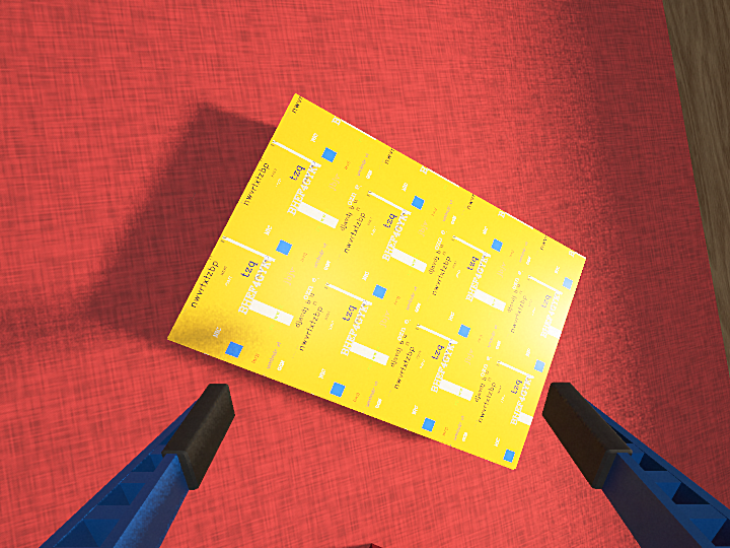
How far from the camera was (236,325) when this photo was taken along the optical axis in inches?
5.36

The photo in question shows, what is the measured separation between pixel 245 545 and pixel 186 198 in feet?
0.65

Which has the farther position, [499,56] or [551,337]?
[499,56]

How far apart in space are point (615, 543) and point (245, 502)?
0.27 meters

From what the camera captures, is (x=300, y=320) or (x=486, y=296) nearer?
(x=300, y=320)

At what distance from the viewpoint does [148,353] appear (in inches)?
6.24

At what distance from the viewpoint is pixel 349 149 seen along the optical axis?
152 millimetres

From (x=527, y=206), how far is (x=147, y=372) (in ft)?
0.86

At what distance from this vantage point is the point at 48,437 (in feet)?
0.48

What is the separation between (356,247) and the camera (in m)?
0.15

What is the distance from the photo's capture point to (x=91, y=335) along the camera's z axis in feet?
0.50

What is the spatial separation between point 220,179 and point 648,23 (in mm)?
369

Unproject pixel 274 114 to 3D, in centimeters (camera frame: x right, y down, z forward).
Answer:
(-5.5, -9.7, 17.9)

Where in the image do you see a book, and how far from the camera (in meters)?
[383,289], 0.152 meters

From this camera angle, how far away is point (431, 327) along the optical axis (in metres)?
0.16

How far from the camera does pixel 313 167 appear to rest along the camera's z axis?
14.7 cm

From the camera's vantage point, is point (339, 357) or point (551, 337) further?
point (551, 337)

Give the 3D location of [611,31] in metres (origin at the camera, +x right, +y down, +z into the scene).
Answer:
(0.202, -0.198, 0.241)
